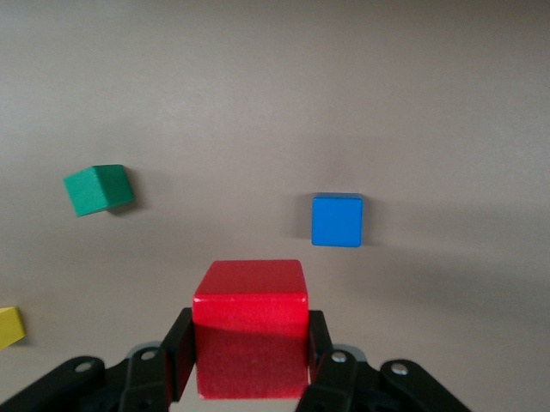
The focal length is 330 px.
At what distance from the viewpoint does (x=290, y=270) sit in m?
0.18

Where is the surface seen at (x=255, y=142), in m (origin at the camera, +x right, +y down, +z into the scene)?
(-0.025, -0.076, 0.386)

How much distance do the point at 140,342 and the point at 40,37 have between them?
1.392 feet

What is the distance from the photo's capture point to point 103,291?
46.1 centimetres

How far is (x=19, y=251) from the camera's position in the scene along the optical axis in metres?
0.48

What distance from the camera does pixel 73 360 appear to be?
110 mm

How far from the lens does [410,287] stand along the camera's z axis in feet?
1.22

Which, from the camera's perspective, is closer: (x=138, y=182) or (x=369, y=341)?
(x=369, y=341)

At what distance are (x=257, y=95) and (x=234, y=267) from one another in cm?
25.3

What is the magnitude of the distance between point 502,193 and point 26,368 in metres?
0.70

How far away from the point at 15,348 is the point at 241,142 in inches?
19.08

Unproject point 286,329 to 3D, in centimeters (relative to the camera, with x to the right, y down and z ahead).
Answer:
(0.4, 5.5, 15.0)

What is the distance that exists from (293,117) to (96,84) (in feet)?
0.84

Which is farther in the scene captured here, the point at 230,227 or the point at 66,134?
the point at 66,134

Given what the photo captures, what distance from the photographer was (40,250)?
47.4cm

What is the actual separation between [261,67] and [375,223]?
0.22 metres

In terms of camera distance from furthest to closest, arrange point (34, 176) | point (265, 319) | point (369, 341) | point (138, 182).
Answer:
point (34, 176) > point (138, 182) > point (369, 341) > point (265, 319)

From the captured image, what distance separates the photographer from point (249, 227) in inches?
15.84

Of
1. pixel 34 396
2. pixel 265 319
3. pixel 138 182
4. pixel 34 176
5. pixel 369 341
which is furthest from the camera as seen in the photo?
pixel 34 176

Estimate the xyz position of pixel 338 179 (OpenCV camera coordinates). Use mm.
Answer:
(68, -31, 372)

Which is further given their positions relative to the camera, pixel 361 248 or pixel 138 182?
pixel 138 182

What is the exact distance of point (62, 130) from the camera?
0.44 meters

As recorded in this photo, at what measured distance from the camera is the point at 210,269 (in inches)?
7.10
